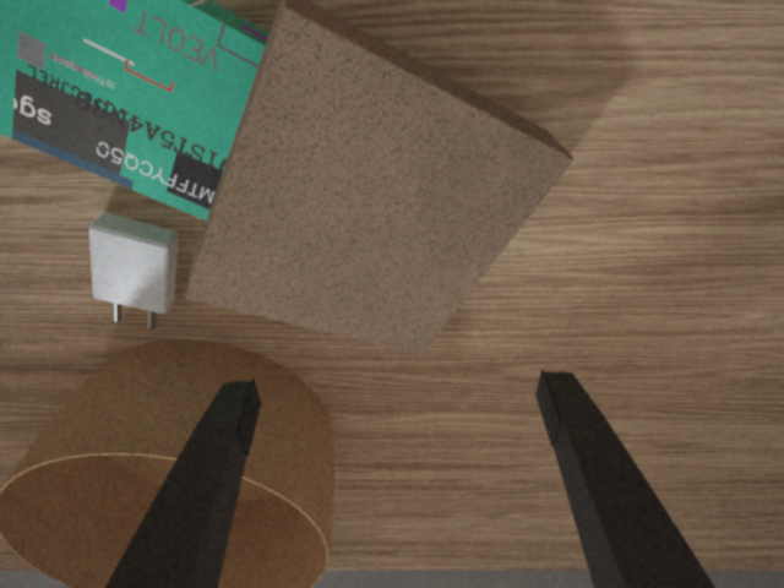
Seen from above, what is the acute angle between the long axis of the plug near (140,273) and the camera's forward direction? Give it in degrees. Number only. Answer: 18
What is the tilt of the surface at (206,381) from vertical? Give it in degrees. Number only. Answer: 5
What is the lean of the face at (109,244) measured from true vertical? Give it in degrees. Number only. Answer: 90
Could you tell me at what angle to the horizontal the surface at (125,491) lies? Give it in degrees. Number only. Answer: 83
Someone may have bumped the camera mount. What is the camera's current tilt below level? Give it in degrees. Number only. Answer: 53
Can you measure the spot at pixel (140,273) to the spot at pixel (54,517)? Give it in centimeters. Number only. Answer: 19
